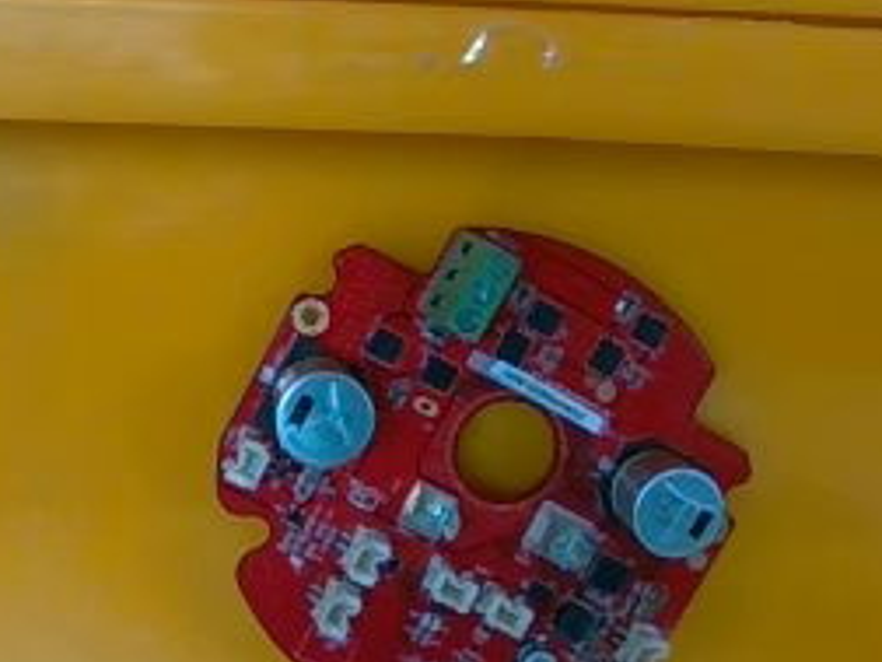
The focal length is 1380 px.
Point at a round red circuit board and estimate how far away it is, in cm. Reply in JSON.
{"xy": [376, 558], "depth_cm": 24.4}
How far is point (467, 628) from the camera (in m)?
0.249
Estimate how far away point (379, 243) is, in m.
0.236
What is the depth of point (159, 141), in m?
0.227
